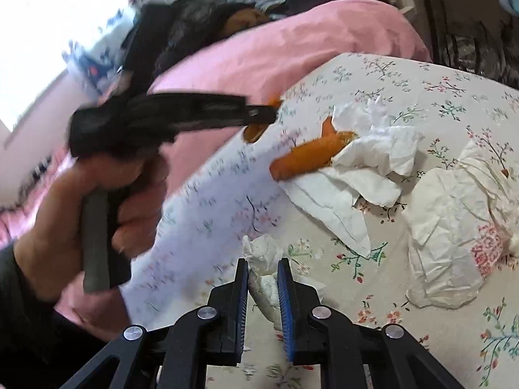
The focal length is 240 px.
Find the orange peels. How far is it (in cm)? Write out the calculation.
Location: (312, 155)
Opposite edges: (307, 141), (319, 168)
Span in the image = √((319 - 307)² + (168 - 141)²) = 30 px
Actual span ≈ 2.4 cm
Depth = focal length · actual span / span in the image = 240 · 2.4 / 30 = 19.2 cm
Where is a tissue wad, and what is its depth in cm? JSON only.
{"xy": [261, 260], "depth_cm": 13.4}
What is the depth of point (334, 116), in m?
0.194
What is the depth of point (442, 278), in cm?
10.5
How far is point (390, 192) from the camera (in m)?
0.152
